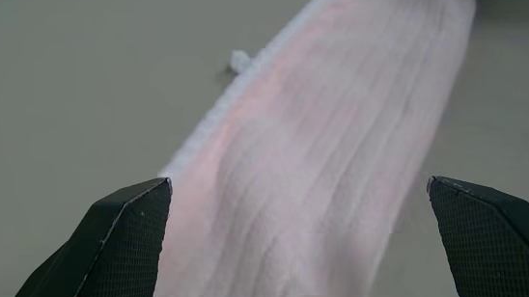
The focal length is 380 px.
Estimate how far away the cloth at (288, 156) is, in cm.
19.5
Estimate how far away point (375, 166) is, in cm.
18.6
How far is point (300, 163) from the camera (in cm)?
18.5
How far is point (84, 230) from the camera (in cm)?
6.8
